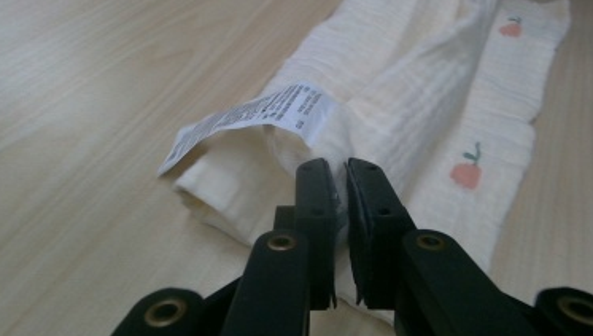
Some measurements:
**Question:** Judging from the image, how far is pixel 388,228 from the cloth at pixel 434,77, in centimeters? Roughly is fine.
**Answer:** 14 cm or so.

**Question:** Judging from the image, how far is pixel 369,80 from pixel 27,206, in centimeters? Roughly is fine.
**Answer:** 17 cm or so.

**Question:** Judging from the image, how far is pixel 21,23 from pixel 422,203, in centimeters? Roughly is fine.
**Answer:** 26 cm or so.

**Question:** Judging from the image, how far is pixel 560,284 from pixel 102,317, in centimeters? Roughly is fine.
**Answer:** 19 cm or so.

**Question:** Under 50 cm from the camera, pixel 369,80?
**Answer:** Yes.

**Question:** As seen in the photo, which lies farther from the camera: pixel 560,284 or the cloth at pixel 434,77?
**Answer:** The cloth at pixel 434,77 sits farther back.

